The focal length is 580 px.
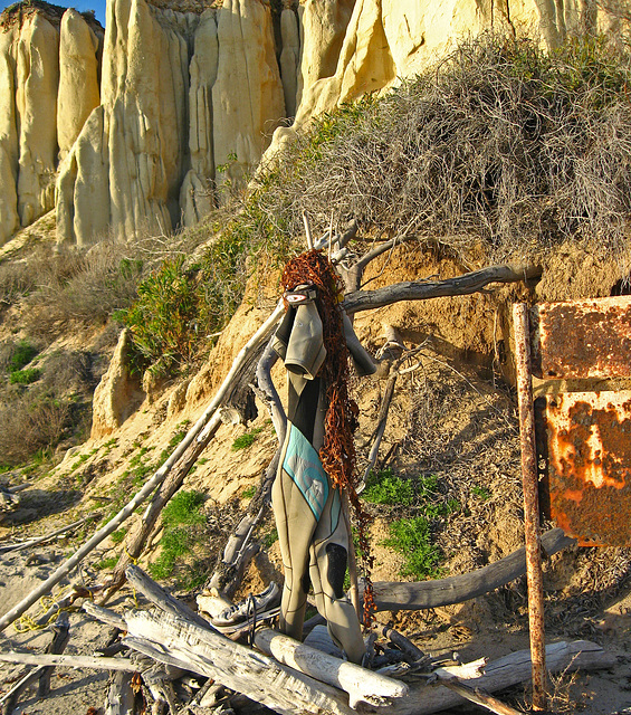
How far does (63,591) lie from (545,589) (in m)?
4.30

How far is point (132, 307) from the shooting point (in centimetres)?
990

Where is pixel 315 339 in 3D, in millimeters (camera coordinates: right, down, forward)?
(0, -93, 2906)

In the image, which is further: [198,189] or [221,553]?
[198,189]

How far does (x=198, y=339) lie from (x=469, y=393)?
14.9 ft

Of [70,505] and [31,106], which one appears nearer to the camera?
[70,505]

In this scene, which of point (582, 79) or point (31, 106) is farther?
point (31, 106)

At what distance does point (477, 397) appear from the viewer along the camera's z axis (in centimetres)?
629

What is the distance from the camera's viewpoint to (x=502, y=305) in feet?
22.1

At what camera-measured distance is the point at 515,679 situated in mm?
3311

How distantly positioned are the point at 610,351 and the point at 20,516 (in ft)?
23.7

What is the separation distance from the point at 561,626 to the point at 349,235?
446cm

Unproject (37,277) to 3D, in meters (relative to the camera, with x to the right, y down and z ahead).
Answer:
(-6.73, -1.93, 13.92)

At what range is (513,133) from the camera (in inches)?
257

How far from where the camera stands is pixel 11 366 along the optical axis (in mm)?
11352

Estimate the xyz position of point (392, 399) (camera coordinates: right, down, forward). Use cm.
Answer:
(85, 46, 637)

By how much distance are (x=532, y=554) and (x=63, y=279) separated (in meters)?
13.4

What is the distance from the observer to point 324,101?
12133 mm

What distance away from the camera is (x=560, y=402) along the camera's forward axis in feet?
8.22

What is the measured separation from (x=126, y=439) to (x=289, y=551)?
590 cm

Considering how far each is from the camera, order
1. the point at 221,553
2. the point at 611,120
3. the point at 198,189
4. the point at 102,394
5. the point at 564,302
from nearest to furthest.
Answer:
the point at 564,302
the point at 221,553
the point at 611,120
the point at 102,394
the point at 198,189

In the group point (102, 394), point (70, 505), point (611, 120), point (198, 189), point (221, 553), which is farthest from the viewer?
point (198, 189)

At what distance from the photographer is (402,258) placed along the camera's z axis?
7.13 meters
